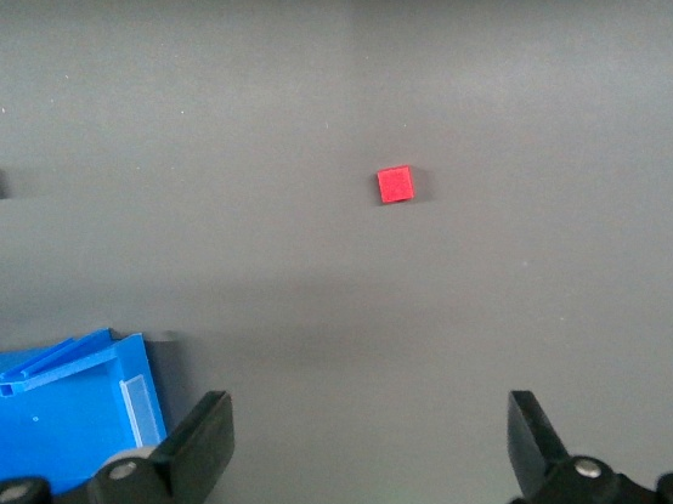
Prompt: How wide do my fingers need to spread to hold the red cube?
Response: 38 millimeters

